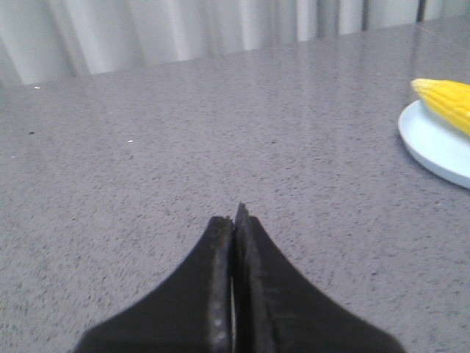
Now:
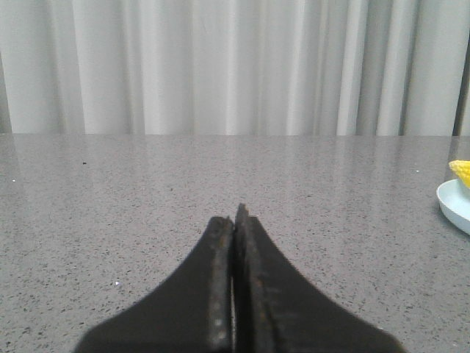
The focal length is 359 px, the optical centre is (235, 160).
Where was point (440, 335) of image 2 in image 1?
[403, 303]
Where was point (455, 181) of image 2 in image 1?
[418, 102]
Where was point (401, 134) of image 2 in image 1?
[364, 28]
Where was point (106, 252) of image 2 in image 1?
[78, 259]
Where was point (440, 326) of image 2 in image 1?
[402, 292]
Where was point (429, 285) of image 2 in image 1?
[393, 243]
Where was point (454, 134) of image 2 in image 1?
[419, 19]
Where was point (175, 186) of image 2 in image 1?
[134, 152]
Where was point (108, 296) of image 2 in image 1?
[89, 317]
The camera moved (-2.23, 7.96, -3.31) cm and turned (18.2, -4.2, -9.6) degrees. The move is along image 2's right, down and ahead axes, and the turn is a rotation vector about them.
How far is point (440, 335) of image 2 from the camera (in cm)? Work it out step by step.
Match in image 1: (403, 303)
Lens distortion: small
With the camera's turn undone = (403, 303) rotated by (-18.2, 4.2, 9.6) degrees = (435, 510)
Disparity in y = 510 − 335 = 175 px
Pixels from centre = 510 − 160 = 350 px
Depth = (focal length × move down − pixels from centre × move ahead) / disparity = (359 × 7.96 − 350 × (-3.31)) / 175 = (2857.64 − (-1158.5)) / 175 = 4016.14 / 175 = 22.9 cm
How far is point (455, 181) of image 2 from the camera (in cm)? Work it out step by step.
Match in image 1: (418, 102)
Lens distortion: small
With the camera's turn undone = (418, 102) rotated by (-18.2, 4.2, 9.6) degrees = (453, 252)
Disparity in y = 252 − 181 = 71 px
Pixels from centre = 252 − 160 = 92 px
Depth = (focal length × move down − pixels from centre × move ahead) / disparity = (359 × 7.96 − 92 × (-3.31)) / 71 = (2857.64 − (-304.52)) / 71 = 3162.16 / 71 = 44.5 cm
